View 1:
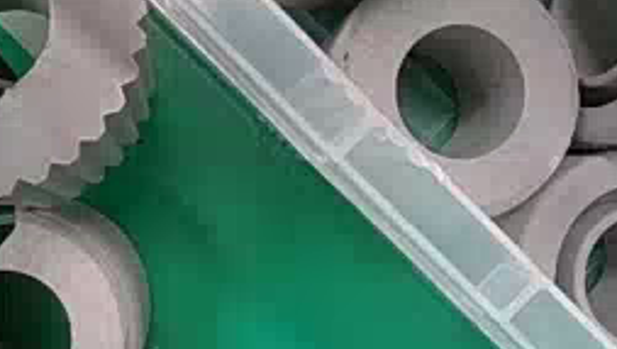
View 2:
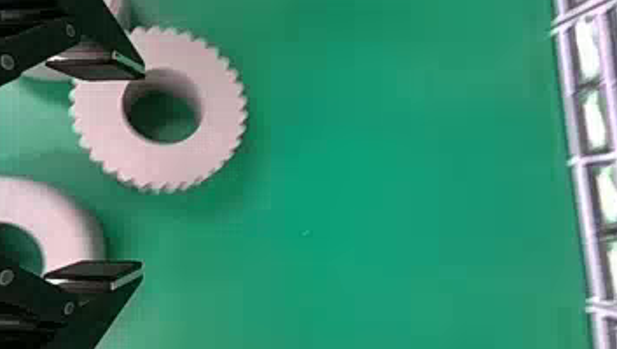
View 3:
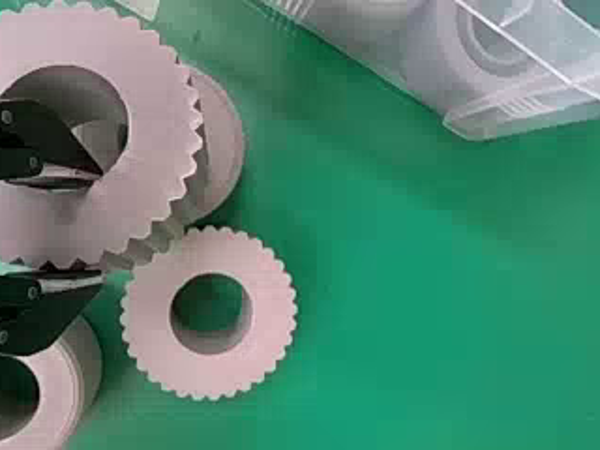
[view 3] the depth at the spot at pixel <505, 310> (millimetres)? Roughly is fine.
351
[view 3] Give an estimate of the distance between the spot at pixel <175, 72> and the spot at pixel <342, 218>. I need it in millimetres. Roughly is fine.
189
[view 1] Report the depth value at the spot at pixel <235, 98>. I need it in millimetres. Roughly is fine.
240
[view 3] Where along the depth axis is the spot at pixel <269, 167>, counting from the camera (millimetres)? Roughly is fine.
297
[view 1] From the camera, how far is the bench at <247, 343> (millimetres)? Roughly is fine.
244
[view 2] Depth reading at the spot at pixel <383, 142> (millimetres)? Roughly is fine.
353
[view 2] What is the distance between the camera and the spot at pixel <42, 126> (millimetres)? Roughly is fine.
258
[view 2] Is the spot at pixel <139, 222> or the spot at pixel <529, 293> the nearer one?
spot at pixel <139, 222>
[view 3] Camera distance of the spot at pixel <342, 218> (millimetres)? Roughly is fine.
312
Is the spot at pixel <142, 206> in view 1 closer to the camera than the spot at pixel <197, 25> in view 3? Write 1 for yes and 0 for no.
1
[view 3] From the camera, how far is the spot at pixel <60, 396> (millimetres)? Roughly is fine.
211
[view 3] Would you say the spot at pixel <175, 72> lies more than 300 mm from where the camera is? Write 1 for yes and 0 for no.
0
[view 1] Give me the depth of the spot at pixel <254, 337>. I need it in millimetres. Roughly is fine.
245
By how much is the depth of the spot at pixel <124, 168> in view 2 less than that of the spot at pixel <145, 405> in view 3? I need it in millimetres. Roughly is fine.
51
